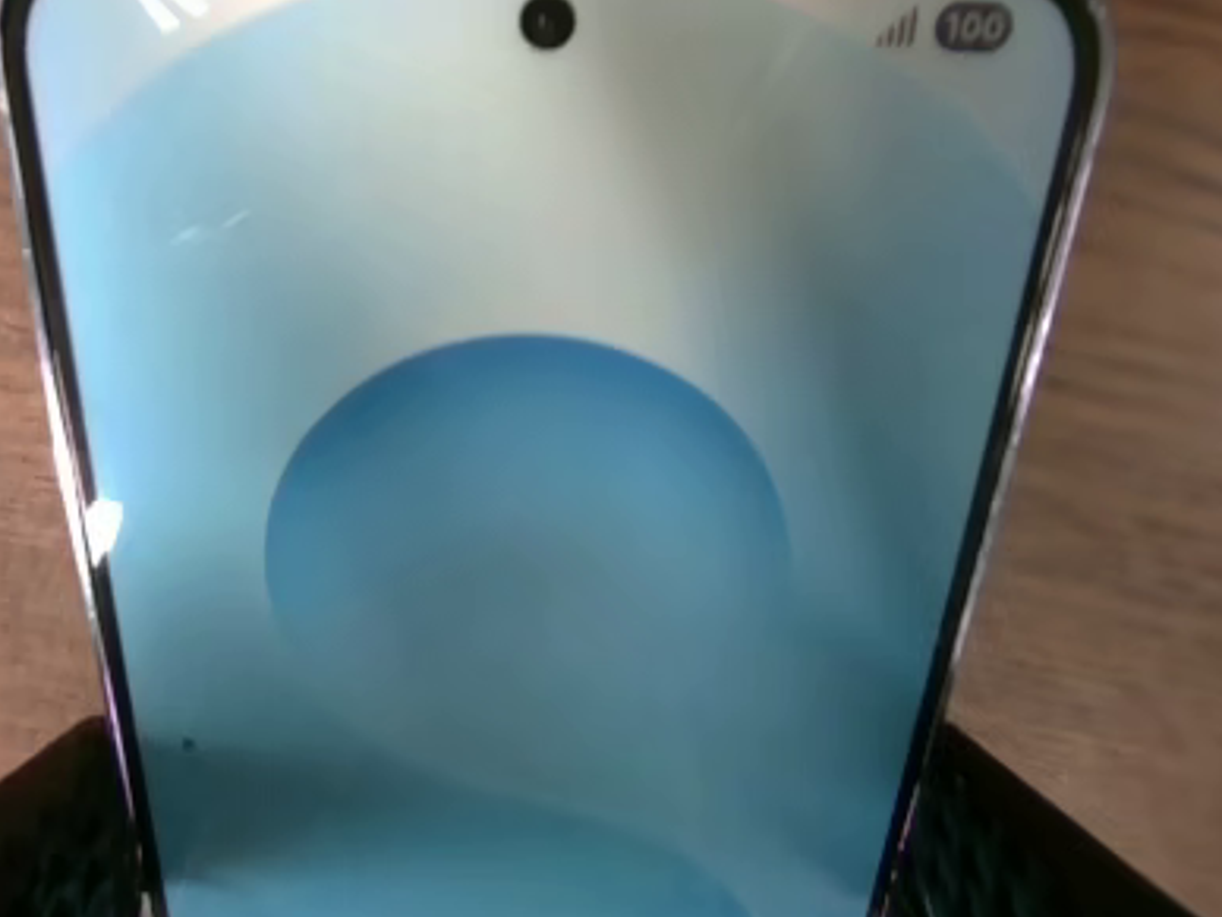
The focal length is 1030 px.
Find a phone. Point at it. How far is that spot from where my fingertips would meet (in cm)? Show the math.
Where the fingertips would meet: pixel (505, 777), depth ≈ 9.5 cm
Phone: pixel (530, 319), depth ≈ 7.4 cm
Ahead = object depth - fingertip depth = 7.4 - 9.5 = -2.1 cm
Right of the fingertips ≈ 0.2 cm
Down from the fingertips ≈ -4.1 cm
Straight-line distance = √(ahead² + right² + down²) = √((-2.1)² + 0.2² + (-4.1)²) = 4.6 cm
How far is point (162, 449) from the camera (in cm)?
7.7
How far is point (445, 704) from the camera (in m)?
0.09
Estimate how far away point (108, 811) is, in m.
0.09
